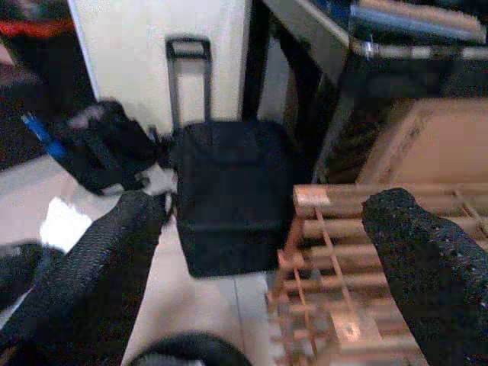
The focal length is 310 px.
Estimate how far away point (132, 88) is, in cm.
102.9
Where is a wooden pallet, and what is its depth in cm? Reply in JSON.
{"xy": [321, 284], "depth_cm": 35.7}
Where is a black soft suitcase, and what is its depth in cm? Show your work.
Pixel: (239, 168)
Endpoints: (172, 158), (294, 150)
Size in pixels = √((294 - 172)² + (158 - 150)²) = 122 px
Actual size ≈ 34.3 cm
Depth = focal length · actual size / size in pixels = 310 · 34.3 / 122 = 87.2 cm
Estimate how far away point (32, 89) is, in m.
0.935
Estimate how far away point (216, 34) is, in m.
0.934
